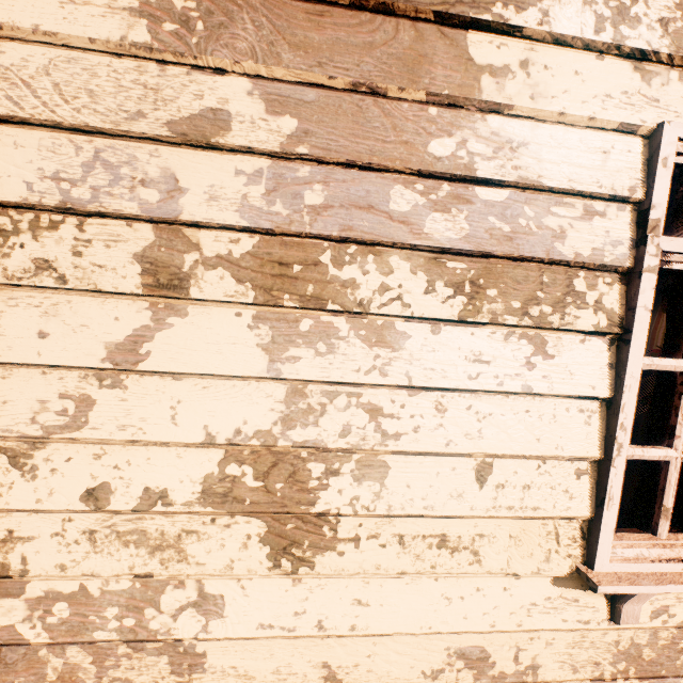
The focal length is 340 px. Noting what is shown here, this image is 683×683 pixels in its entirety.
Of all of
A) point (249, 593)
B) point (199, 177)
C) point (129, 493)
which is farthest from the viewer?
point (249, 593)

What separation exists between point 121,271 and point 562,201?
134cm

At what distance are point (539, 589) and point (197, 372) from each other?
54.4 inches

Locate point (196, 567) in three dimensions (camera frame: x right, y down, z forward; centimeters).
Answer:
(-45, 70, 105)

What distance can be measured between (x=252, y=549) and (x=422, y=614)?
622mm

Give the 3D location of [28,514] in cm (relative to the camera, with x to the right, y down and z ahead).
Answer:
(-92, 51, 100)

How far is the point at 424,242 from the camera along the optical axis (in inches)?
40.3

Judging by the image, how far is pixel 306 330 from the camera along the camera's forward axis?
1.03 meters

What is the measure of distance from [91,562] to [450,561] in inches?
44.3

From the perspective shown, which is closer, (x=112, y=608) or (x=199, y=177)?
(x=199, y=177)

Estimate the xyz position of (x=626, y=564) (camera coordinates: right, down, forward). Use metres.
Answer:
(0.98, 0.77, 1.18)

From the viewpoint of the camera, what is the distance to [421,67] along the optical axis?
98cm

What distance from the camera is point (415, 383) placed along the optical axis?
3.50 feet

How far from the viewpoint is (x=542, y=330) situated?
43.4 inches

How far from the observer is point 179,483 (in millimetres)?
1028

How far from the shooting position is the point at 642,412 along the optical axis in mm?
1341

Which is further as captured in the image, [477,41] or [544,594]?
[544,594]

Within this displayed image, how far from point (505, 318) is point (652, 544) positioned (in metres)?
1.06

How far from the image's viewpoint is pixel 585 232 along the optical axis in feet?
3.55

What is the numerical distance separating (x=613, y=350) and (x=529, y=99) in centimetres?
84

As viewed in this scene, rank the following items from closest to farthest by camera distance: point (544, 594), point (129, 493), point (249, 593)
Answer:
1. point (129, 493)
2. point (249, 593)
3. point (544, 594)

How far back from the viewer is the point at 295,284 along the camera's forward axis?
3.29ft

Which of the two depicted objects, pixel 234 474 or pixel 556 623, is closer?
pixel 234 474
